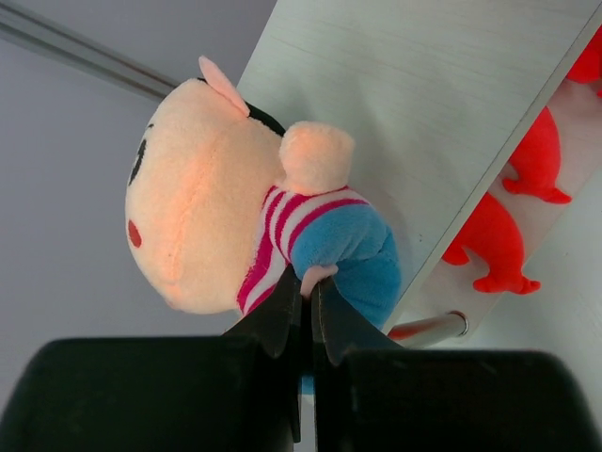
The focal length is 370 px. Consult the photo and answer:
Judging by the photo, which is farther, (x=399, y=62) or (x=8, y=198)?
(x=8, y=198)

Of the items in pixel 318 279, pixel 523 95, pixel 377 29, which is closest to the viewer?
pixel 318 279

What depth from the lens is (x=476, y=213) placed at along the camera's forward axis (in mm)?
386

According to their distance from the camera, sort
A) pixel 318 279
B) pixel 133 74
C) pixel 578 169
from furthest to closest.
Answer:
pixel 133 74 → pixel 578 169 → pixel 318 279

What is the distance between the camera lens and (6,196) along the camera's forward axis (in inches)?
13.15

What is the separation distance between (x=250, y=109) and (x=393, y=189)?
8.3cm

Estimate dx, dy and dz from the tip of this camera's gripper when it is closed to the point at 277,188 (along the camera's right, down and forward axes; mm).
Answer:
(-13, -35, 7)

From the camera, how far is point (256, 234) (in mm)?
161

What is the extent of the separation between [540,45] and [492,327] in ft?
1.293

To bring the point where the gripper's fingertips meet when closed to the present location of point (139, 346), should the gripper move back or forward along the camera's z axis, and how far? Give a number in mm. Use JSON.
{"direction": "back", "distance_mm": 115}

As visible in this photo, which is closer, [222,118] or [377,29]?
[222,118]

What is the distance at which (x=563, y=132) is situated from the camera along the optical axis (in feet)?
1.262

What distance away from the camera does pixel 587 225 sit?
419 mm

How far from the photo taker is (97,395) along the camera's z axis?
0.031 m

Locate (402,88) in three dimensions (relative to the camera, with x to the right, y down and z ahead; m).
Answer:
(0.052, -0.075, 0.198)

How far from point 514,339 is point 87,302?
1.579ft

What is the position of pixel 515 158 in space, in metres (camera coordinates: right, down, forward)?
(0.218, -0.070, 0.379)

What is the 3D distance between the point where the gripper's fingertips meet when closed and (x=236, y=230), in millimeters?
38

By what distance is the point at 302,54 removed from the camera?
0.249m

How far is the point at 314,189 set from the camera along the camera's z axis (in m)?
0.138

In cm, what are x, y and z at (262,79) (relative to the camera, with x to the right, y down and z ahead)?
(-3.2, -10.9, 27.1)

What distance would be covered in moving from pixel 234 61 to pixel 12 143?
32.5 cm

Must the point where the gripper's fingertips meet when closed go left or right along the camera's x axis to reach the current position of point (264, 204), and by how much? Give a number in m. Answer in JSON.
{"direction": "left", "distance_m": 0.019}

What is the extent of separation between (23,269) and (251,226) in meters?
0.275

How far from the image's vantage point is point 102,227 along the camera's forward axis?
0.394 metres

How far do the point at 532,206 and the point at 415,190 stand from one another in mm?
288

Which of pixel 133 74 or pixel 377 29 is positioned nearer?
pixel 377 29
